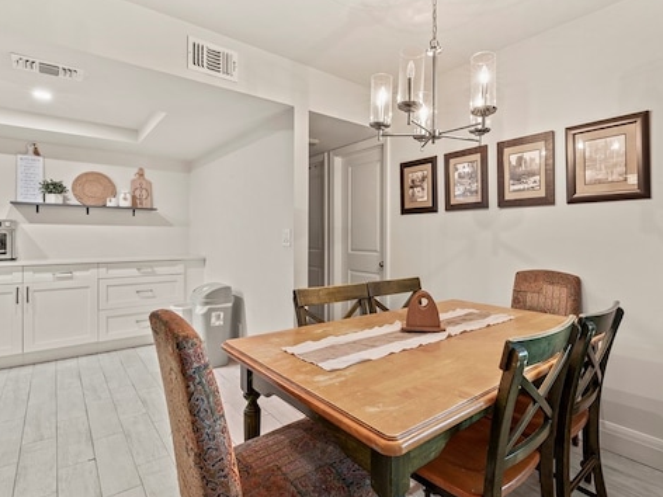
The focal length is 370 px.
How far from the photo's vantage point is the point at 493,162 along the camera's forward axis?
2588mm

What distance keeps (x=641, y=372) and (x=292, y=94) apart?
2.90 meters

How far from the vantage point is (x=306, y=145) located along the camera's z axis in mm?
2972

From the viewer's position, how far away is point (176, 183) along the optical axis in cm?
500

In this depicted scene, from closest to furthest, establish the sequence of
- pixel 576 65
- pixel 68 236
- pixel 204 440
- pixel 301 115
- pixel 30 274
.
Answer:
pixel 204 440
pixel 576 65
pixel 301 115
pixel 30 274
pixel 68 236

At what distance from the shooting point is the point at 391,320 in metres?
1.85

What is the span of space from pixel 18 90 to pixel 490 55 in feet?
11.2

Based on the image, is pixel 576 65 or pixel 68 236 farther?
pixel 68 236

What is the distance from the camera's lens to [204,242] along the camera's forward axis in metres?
4.65

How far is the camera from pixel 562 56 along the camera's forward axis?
220 centimetres

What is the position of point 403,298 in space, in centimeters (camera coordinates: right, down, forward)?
(67, 45, 334)

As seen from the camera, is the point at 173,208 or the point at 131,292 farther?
the point at 173,208

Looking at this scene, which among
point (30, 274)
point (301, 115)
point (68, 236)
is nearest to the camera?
point (301, 115)

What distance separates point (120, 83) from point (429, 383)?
2.72 m

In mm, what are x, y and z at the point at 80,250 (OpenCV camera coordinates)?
(-2816, 11, 4454)

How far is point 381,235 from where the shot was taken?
11.8ft

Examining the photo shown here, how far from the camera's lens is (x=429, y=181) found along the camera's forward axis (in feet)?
10.1

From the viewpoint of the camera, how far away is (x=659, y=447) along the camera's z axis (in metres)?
1.87

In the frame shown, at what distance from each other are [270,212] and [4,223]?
2585mm

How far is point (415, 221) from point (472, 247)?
25.4 inches

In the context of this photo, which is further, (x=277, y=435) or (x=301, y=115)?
(x=301, y=115)

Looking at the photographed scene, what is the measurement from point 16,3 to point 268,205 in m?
1.91

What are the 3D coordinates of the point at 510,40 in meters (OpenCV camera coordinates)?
(1.24, -1.44, 2.40)
